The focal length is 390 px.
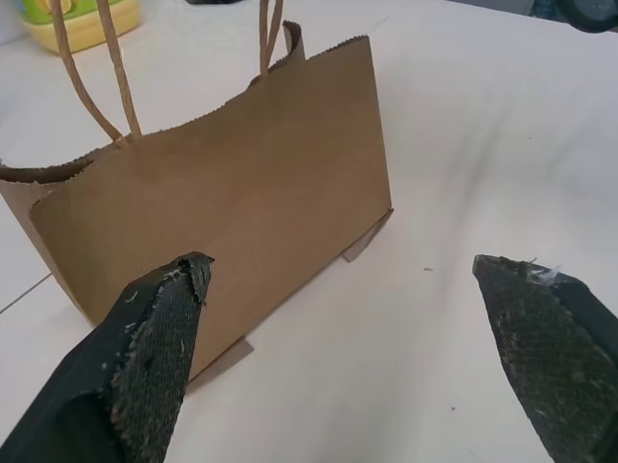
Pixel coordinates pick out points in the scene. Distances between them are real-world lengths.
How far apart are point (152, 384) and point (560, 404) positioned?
0.240 ft

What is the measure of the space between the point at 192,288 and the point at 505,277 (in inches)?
2.82

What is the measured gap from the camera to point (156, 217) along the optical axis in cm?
17.3

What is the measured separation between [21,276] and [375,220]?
0.851ft

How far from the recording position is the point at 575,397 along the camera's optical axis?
66 mm

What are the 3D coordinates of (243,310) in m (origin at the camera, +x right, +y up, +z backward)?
(-0.039, -0.047, -0.231)

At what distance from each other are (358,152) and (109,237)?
15.7cm

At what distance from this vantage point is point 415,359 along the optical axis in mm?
228

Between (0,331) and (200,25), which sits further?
(200,25)

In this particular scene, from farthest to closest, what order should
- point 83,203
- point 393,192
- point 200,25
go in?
point 200,25
point 393,192
point 83,203

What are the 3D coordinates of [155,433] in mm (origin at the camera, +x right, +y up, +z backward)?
(-27, -36, -69)

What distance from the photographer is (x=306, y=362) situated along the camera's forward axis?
0.23 m

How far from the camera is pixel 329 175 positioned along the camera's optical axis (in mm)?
243

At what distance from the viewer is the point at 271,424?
0.677 ft

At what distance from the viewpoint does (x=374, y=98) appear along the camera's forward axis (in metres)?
0.24

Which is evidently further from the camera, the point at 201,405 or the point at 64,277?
the point at 201,405

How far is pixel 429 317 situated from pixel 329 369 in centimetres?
7.2

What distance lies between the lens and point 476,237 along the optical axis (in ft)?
0.94

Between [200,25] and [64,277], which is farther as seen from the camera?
[200,25]

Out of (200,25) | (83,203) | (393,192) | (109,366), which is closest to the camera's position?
(109,366)

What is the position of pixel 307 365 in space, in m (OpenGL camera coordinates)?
(-0.001, -0.079, -0.228)

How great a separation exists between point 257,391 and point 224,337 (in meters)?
0.04

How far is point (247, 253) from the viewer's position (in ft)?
0.72
